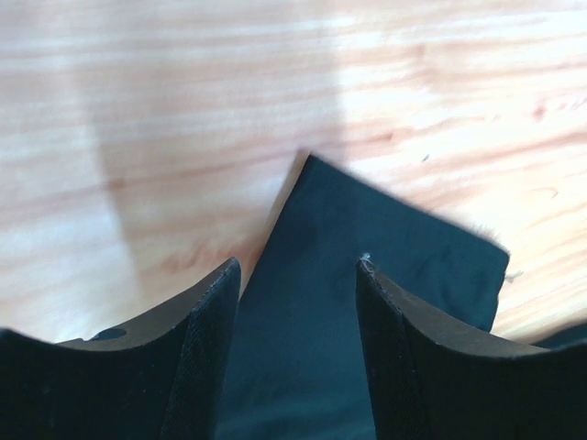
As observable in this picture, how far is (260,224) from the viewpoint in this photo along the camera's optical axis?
0.17 m

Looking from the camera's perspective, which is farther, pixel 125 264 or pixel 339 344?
pixel 339 344

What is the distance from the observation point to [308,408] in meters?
0.19

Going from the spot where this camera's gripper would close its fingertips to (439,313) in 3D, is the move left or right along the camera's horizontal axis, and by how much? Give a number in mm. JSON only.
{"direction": "right", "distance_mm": 39}

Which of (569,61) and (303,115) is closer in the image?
(303,115)

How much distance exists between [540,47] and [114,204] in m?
0.24

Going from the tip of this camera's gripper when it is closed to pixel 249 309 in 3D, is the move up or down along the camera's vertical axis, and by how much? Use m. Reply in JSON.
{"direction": "down", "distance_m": 0.021}

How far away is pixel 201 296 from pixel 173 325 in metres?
0.02

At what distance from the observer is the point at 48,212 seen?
0.14 m

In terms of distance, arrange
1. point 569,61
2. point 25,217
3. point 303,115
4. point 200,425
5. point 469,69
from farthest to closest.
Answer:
point 569,61 > point 469,69 > point 303,115 > point 25,217 > point 200,425

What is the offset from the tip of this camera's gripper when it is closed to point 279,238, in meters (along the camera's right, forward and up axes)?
(-0.008, 0.020, 0.013)

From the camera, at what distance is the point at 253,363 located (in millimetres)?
176

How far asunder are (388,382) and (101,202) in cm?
12.3

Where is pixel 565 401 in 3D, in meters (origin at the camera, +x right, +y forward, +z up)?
(0.028, 0.037, -0.019)

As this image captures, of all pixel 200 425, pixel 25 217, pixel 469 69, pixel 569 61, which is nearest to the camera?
pixel 200 425

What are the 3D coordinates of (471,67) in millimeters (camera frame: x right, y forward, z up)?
(90, 186, 82)

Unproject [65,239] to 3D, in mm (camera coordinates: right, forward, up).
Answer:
(-92, 139, -7)

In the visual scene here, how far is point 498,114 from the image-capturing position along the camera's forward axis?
19.8 centimetres

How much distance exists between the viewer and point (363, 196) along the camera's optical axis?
0.588 feet

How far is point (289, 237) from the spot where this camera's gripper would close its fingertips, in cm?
2.5

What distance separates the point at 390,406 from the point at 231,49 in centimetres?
14.0

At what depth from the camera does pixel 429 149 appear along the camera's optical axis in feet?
0.62

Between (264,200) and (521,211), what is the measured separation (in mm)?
163

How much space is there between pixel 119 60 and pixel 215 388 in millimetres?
121

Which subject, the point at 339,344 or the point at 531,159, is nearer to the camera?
the point at 339,344

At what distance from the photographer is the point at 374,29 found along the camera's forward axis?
164 millimetres

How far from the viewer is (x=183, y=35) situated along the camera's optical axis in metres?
0.14
